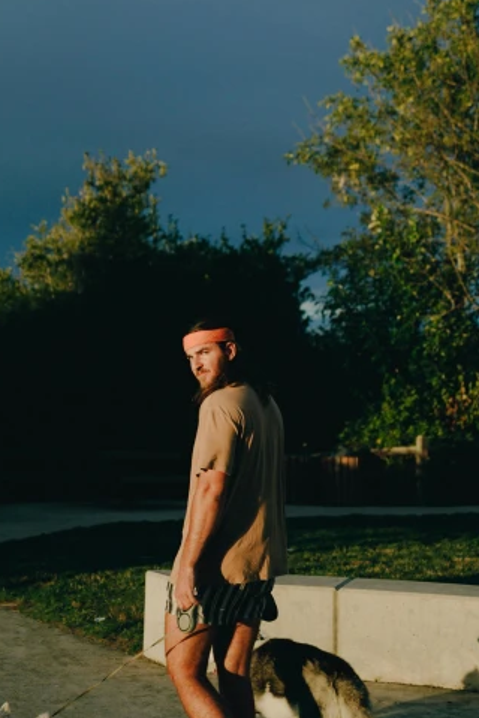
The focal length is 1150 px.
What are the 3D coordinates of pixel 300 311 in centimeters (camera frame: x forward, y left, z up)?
(2930, -154, 120)

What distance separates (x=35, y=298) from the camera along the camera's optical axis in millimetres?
26964

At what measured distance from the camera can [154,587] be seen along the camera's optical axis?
7.50m

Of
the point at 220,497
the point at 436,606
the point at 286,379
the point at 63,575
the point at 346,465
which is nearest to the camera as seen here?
the point at 220,497

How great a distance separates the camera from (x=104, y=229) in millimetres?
37525

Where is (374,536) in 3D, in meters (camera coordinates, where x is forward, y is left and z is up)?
(13.45, -1.57, -2.06)

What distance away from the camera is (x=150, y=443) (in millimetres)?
24665

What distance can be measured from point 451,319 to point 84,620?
55.2ft

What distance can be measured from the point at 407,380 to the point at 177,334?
5110 mm

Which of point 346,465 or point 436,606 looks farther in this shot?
point 346,465

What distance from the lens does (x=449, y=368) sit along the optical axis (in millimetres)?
23663

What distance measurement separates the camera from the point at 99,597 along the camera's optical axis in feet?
30.7

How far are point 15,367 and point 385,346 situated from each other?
7791 mm

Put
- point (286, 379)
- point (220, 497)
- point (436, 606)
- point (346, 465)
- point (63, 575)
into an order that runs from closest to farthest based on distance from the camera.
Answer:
point (220, 497) → point (436, 606) → point (63, 575) → point (346, 465) → point (286, 379)

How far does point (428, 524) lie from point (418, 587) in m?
8.28

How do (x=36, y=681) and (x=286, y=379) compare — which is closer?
(x=36, y=681)

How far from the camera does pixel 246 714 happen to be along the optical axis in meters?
4.55

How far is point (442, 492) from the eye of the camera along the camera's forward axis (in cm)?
2116

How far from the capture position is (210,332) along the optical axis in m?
4.51

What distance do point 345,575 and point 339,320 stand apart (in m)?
16.1

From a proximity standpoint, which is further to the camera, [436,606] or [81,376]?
[81,376]

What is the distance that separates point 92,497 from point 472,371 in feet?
26.9

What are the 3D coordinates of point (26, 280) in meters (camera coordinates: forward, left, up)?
(38.73, 7.23, 2.66)
